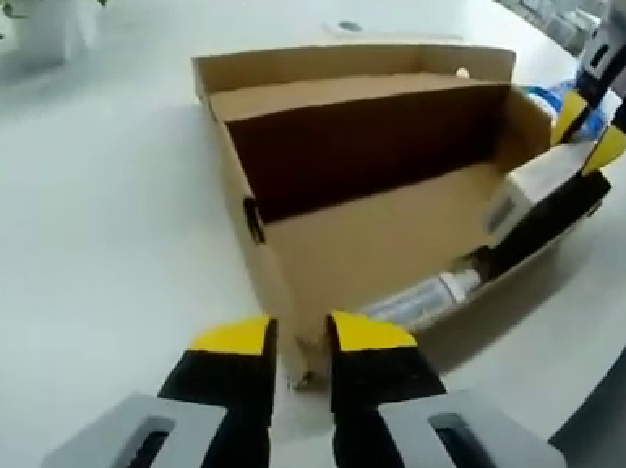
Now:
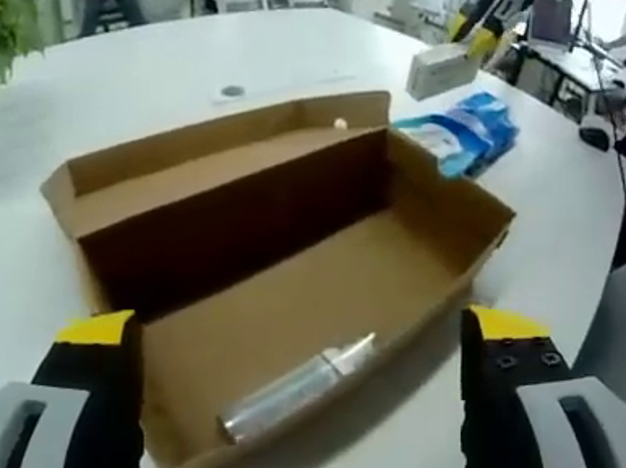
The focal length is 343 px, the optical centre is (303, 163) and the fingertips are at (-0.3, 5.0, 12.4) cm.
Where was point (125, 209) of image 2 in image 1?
[269, 106]
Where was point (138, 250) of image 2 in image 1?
[280, 146]
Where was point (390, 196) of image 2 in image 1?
[496, 151]
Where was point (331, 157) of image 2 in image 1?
[456, 99]
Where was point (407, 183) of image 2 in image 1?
[515, 141]
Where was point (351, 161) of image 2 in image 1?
[471, 107]
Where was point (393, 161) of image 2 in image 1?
[508, 117]
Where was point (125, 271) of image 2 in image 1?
[263, 166]
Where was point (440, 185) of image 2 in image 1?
[548, 147]
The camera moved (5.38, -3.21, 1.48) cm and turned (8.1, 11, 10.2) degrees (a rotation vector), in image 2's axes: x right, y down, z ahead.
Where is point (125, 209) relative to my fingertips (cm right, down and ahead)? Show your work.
Match in image 1: (269, 106)
Lens distortion: too large to triangulate
Depth by eye ≈ 21.9 cm
Right of the camera ≈ -12.6 cm
Down from the camera ≈ 3.3 cm
From the fingertips = (right, down, depth) - fingertips = (-12.6, 3.3, 21.9) - (-0.3, 5.0, 12.4) = (-12.3, -1.7, 9.5) cm
Between the fingers? no
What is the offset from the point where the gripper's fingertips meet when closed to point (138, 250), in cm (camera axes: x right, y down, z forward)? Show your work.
Match in image 1: (280, 146)
Lens distortion: too large to triangulate
Depth by eye ≈ 21.5 cm
Right of the camera ≈ -11.5 cm
Down from the camera ≈ 6.0 cm
From the fingertips = (right, down, depth) - fingertips = (-11.5, 6.0, 21.5) - (-0.3, 5.0, 12.4) = (-11.2, 1.0, 9.1) cm
Between the fingers? no
